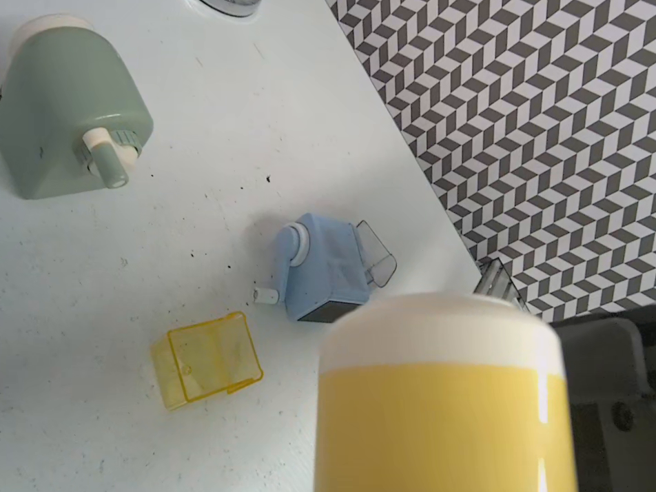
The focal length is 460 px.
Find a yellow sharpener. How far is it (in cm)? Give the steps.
Position in the image: (203, 357)
Endpoints: (157, 374), (253, 346)
Apparent size = sqrt((253 - 157)^2 + (374 - 346)^2) = 100 px
Actual size ≈ 7.7 cm
Distance = focal length * actual size / apparent size = 460 * 7.7 / 100 = 35.4 cm
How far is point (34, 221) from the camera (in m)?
0.288
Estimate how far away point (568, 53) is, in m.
0.623
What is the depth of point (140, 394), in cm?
29.5
